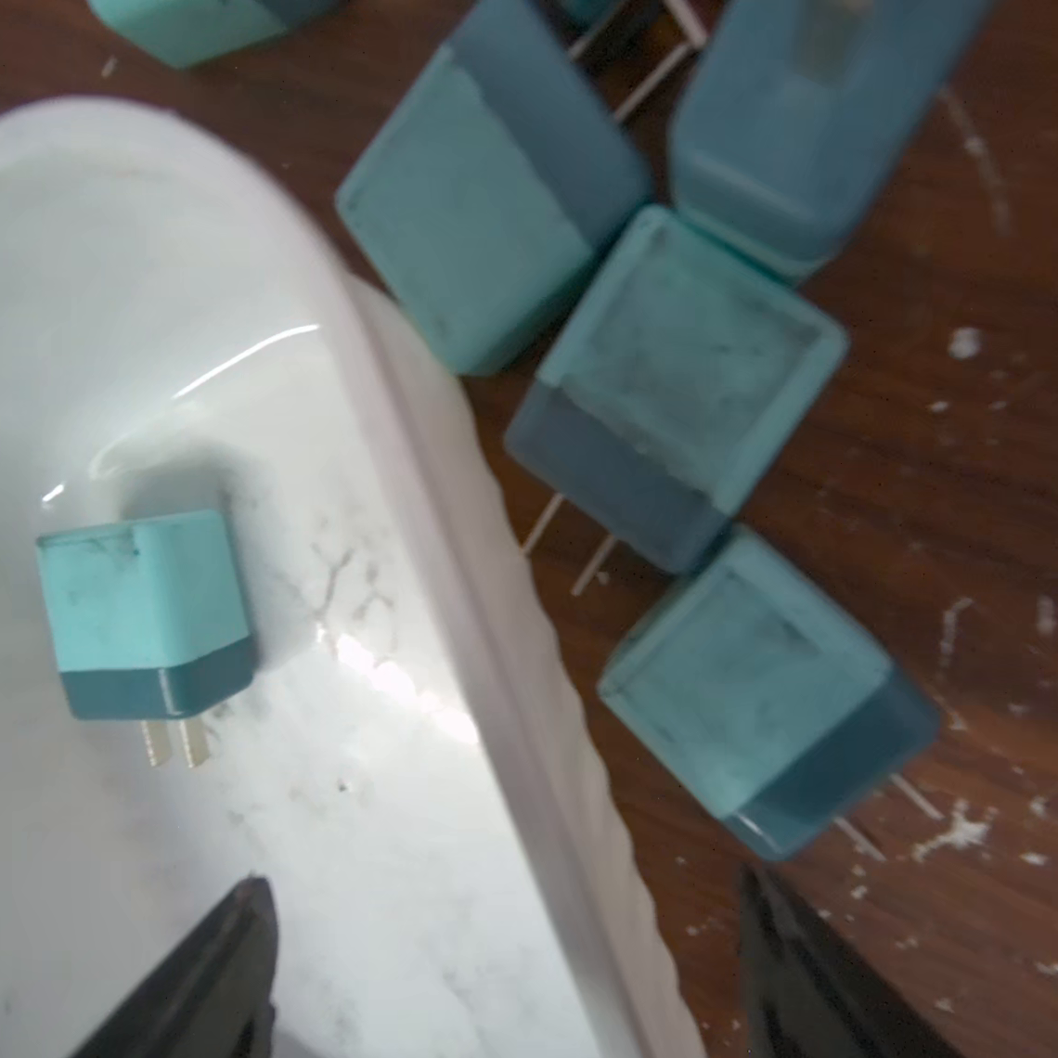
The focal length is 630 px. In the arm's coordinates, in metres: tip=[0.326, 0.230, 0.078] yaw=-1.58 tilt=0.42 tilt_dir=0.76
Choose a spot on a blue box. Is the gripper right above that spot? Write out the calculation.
Blue box: pixel (690, 365)
Going straight down, the gripper lands at: (545, 745)
Offset right in the image ≈ 0.027 m
Offset up in the image ≈ 0.078 m
Image right, in the arm's axes = (cos(yaw), sin(yaw)) = (cos(-1.58), sin(-1.58)) = (-0.009, -1.000)
Image up, in the arm's axes = (-sin(yaw), cos(yaw)) = (1.000, -0.009)
Move = offset right × image right + offset up × image up = 0.027 × (-0.009, -1.000) + 0.078 × (1.000, -0.009) = (0.078, -0.028) m
Goal = tip + move = (0.326, 0.230) + (0.078, -0.028) = (0.404, 0.202) m
Distance to move = √(0.078² + (-0.028)²) = 0.083 m
Lined up (within 0.02 m)? 0.083 ≥ 0.02, so no
